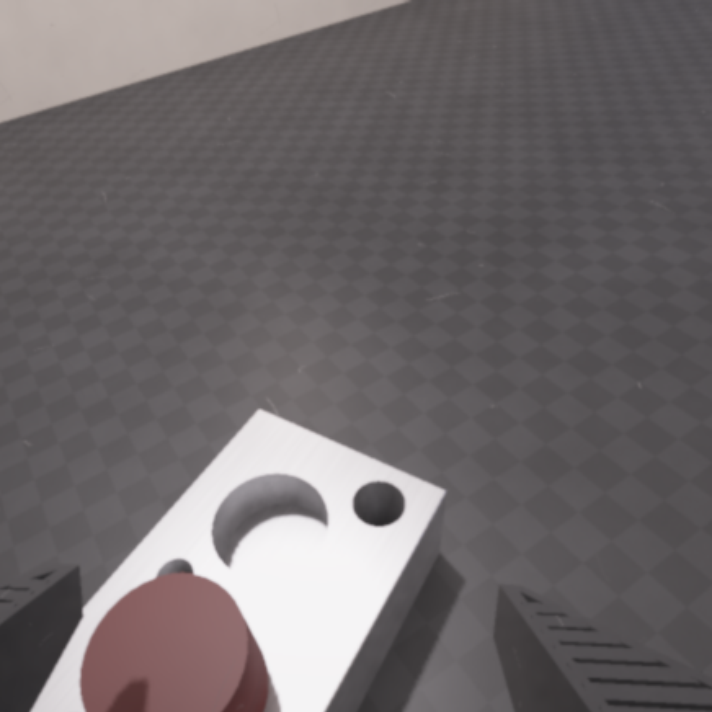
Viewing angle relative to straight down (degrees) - 47°
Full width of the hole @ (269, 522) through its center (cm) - 4.1cm
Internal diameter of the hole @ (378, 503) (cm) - 1.9cm
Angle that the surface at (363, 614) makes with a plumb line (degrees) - 89°
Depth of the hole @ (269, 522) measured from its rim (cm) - 2.2cm
